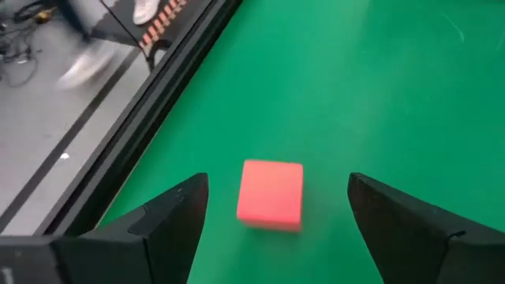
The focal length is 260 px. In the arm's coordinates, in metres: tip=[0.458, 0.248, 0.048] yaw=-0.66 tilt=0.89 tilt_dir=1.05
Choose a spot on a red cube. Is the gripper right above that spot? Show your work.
Red cube: pixel (271, 193)
Going straight down, the gripper lands at: (279, 192)
Gap right in the picture ≈ -0.004 m
Gap up in the picture ≈ 0.000 m
Picture right, in the arm's axes = (cos(yaw), sin(yaw)) = (cos(-0.66), sin(-0.66)) = (0.790, -0.613)
Picture up, in the arm's axes = (-sin(yaw), cos(yaw)) = (0.613, 0.790)
Move = gap right × picture right + gap up × picture up = -0.004 × (0.790, -0.613) + 0.000 × (0.613, 0.790) = (-0.003, 0.002) m
New position = tip + move = (0.458, 0.248) + (-0.003, 0.002) = (0.455, 0.250) m
Length of the move = √((-0.003)² + 0.002²) = 0.004 m
Lined up (within 0.02 m)? 0.004 < 0.02, so yes
